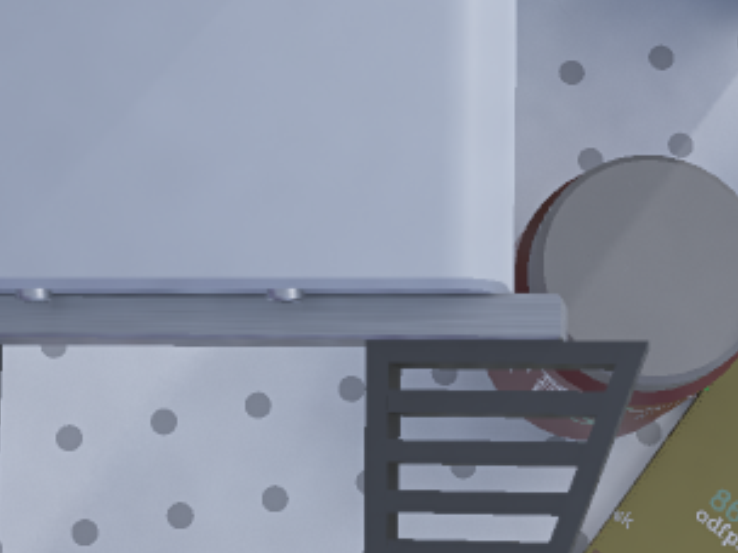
If I'm looking through this camera, how far away is the spot at (566,445)? Roughly is fine.
27 centimeters.
Find the depth of the spot at (569,52). Roughly is fine.
65 centimeters.
Could you check if the jar at (644,280) is closer to the camera than 27 centimeters? Answer yes or no.
No.
What's the depth to the spot at (649,391)? Roughly is fine.
54 centimeters.
